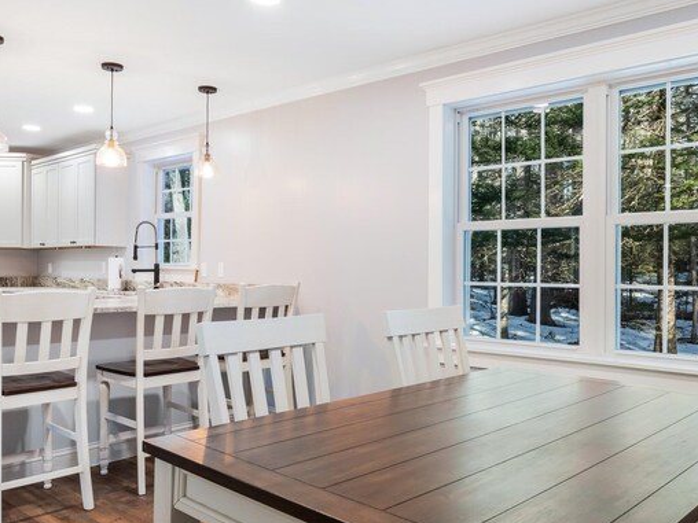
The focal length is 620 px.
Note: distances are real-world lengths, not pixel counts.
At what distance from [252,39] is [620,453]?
297 centimetres

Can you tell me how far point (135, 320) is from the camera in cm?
368

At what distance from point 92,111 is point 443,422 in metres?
4.66

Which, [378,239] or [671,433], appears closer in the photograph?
[671,433]

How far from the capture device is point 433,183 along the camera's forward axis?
11.8ft

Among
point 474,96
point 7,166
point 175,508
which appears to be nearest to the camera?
point 175,508

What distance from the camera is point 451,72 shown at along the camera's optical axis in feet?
11.8

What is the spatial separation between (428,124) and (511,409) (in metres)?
2.32

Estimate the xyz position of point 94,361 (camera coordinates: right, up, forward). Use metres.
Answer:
(-1.43, -0.57, 3.51)

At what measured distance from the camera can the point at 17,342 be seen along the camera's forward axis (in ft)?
8.62

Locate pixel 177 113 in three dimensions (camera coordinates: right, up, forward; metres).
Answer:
(-1.41, 1.23, 5.16)

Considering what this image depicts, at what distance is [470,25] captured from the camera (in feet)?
10.6

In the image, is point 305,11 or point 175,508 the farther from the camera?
point 305,11

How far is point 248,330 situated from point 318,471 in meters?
0.67

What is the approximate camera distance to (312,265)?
169 inches

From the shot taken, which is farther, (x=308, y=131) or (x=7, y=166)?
(x=7, y=166)

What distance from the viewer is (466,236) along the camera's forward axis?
3668mm

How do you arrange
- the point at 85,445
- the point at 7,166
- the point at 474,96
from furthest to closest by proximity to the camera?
1. the point at 7,166
2. the point at 474,96
3. the point at 85,445

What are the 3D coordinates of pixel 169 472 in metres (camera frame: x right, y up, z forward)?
(-0.37, -0.44, 1.29)

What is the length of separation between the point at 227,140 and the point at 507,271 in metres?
2.60

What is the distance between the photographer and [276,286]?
3.78 metres

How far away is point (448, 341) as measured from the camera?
2400 mm

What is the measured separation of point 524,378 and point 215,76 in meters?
3.00
